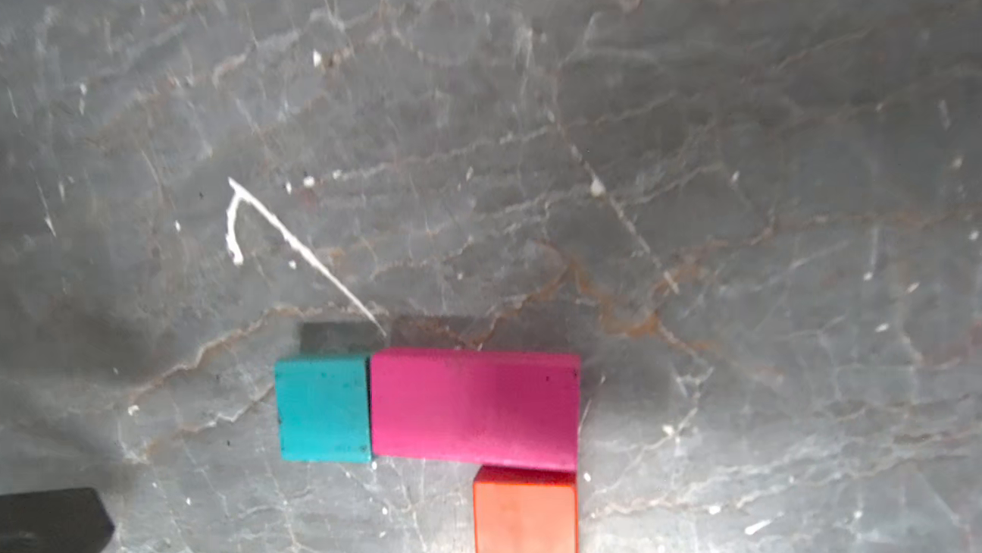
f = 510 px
### How far off is the magenta rectangle from whoever took this picture?
A. 3 inches
B. 2 inches
C. 6 inches
C

### Not the length, the width: how wide is the teal square? Round it.
1 inch

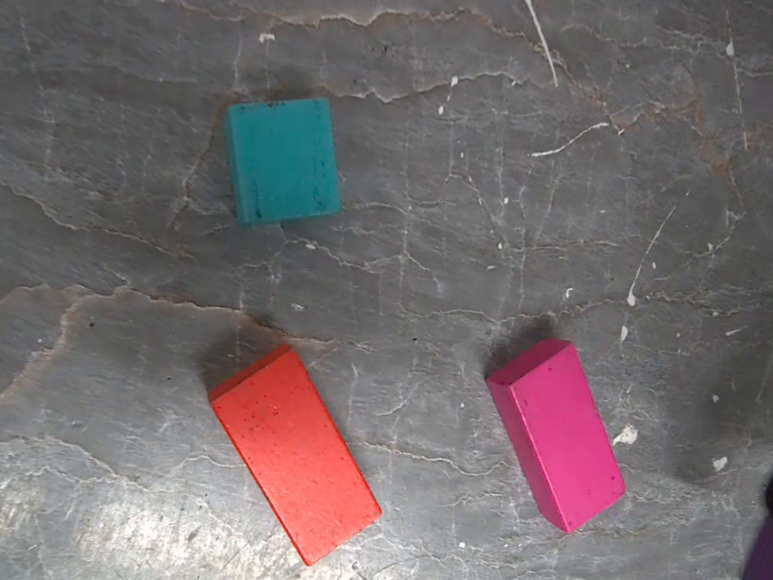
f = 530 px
### How far off is the magenta rectangular block at pixel [556, 438] from whoever took this picture?
A. 7 inches
B. 5 inches
C. 3 inches
D. 2 inches
A

### Not the length, the width: how wide is the red rectangular block at pixel [292, 454]? Round it.
1 inch

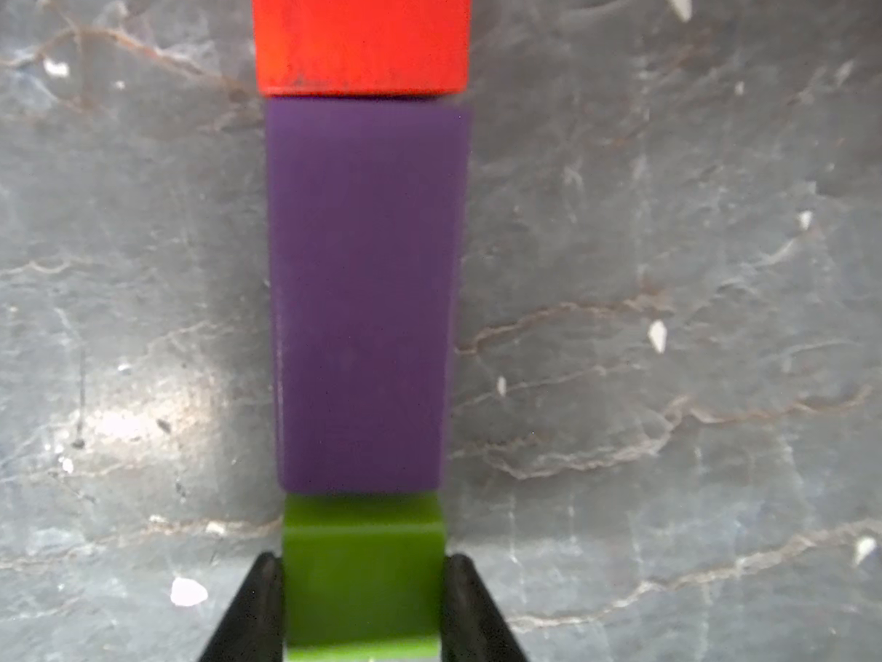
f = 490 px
### How far off is the green square block from whoever took this picture? Round it.
3 inches

### Not the length, the width: how wide is the green square block? Round it.
1 inch

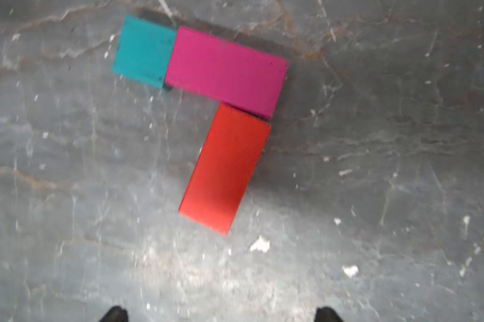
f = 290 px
### How far off is the red rectangular block at pixel [225, 167] from whoever took this picture?
A. 23 inches
B. 12 inches
C. 6 inches
D. 44 inches
C

### Not the length, the width: how wide is the teal square block at pixel [144, 52]? Round it.
1 inch

